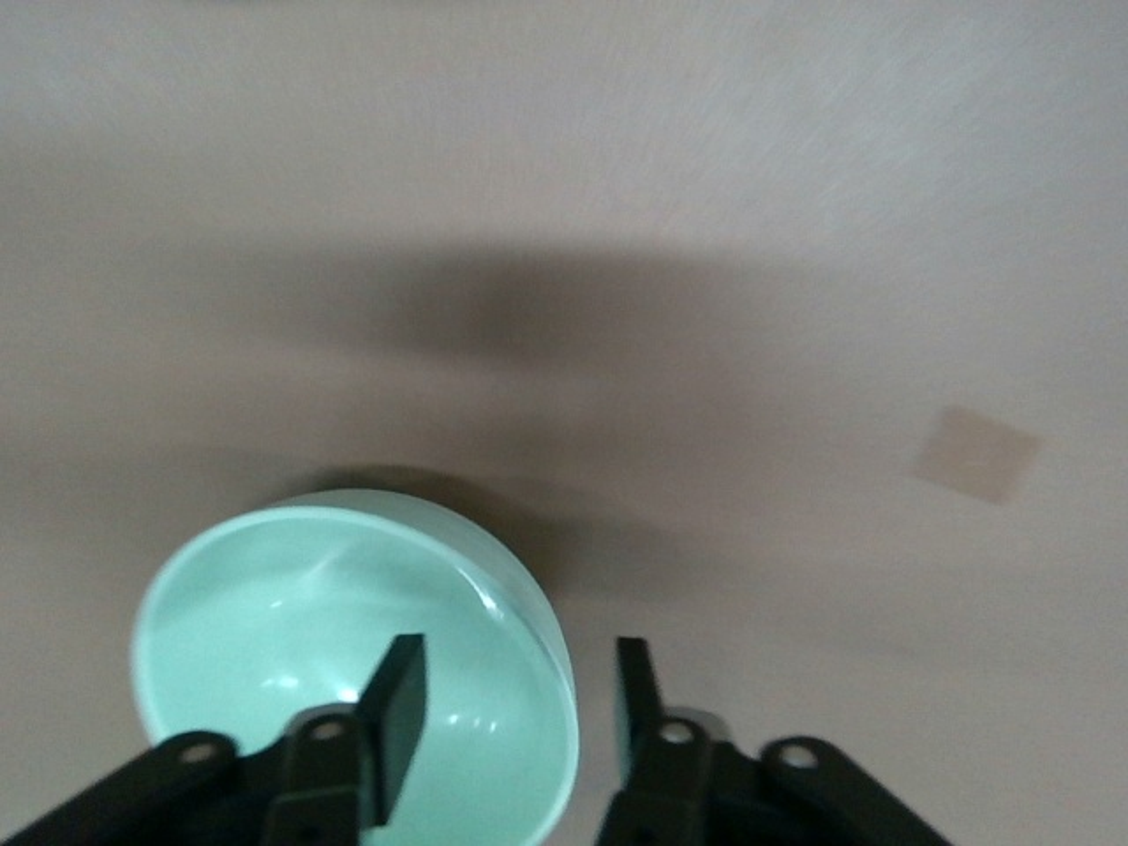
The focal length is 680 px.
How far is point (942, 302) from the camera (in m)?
0.191
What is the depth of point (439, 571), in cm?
23.3
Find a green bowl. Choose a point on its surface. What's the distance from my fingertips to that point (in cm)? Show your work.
Where the fingertips would meet: at (523, 674), depth: about 16.4 cm
Green bowl: at (268, 621), depth: about 23.6 cm
Forward = object depth - fingertip depth = 23.6 - 16.4 = 7.2 cm
Right of the fingertips: about -9.3 cm
Down from the fingertips: about 0.8 cm
Straight-line distance = sqrt(forward^2 + right^2 + down^2) = sqrt(7.2^2 + (-9.3)^2 + 0.8^2) = 11.8 cm
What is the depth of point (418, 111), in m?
0.194
